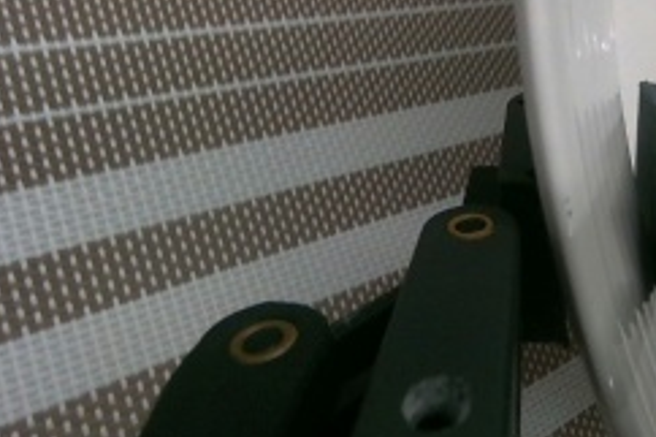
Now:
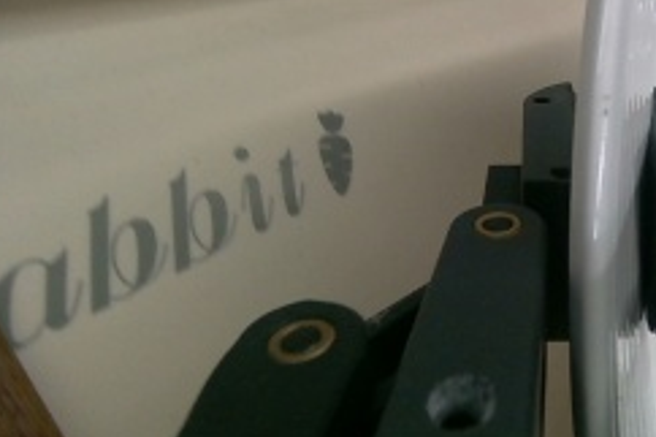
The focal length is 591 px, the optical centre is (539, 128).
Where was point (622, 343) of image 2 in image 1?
moved
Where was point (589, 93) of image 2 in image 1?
moved
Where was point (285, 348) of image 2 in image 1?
on the gripper
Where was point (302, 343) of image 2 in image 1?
on the gripper
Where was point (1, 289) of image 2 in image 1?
out of view
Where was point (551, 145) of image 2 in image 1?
on the gripper
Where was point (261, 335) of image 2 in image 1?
on the gripper
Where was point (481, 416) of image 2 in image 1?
on the gripper
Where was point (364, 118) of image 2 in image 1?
out of view
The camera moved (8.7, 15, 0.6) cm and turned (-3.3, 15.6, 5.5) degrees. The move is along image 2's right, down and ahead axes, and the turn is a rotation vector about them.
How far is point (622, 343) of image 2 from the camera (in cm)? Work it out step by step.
Match in image 1: it moved, so can't triangulate
Depth ≈ 7.8 cm
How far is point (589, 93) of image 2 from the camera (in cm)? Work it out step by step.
Match in image 1: it moved, so can't triangulate
Depth ≈ 7.5 cm
